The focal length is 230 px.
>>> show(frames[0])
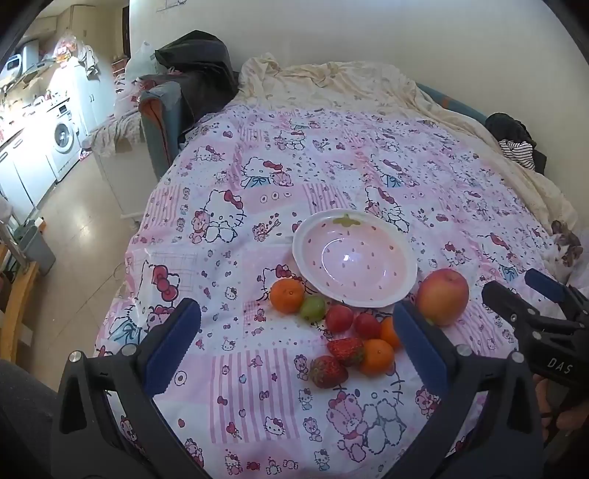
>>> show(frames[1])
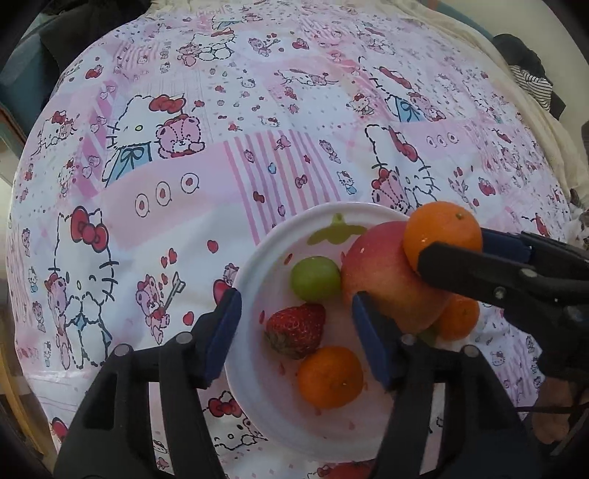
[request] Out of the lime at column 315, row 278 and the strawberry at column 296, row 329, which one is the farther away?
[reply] the lime
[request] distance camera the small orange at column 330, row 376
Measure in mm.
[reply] 112 mm
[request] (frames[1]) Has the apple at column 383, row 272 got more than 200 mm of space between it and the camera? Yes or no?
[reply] no
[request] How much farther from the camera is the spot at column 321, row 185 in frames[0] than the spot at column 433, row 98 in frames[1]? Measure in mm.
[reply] 187 mm
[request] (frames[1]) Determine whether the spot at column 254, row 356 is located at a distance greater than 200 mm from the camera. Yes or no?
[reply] no
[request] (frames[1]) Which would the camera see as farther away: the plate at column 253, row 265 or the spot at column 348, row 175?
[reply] the spot at column 348, row 175
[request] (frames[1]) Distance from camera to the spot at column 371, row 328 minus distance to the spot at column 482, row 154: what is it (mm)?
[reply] -149 mm
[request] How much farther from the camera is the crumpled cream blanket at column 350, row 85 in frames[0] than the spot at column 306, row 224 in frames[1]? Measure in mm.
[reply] 1033 mm
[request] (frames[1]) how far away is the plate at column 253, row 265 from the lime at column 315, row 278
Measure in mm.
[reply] 40 mm
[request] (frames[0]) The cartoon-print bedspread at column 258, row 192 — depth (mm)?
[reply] 421 mm
